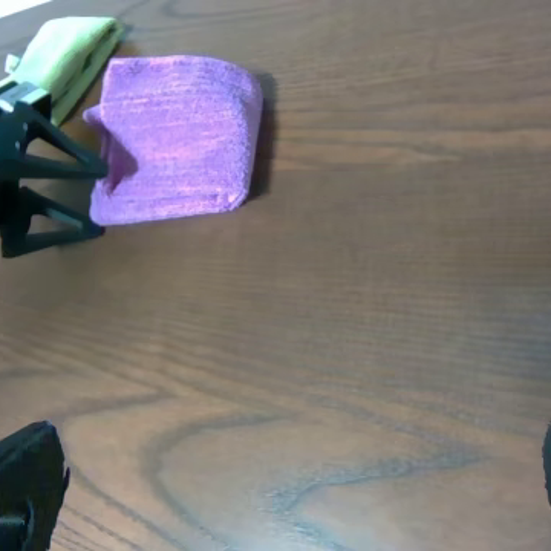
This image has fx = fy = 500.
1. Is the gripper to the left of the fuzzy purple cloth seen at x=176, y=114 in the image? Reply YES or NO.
NO
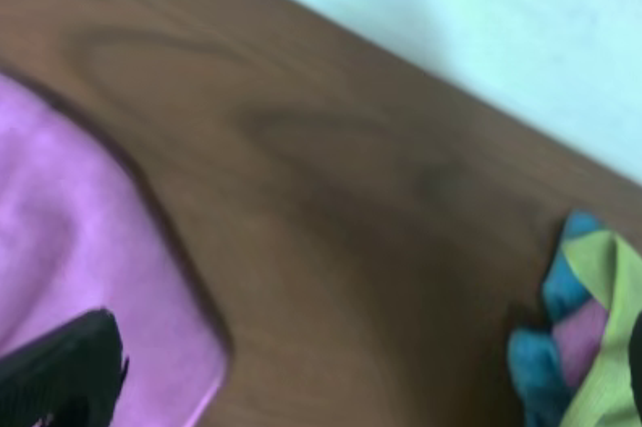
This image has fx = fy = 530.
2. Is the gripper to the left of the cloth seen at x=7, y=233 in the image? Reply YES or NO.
NO
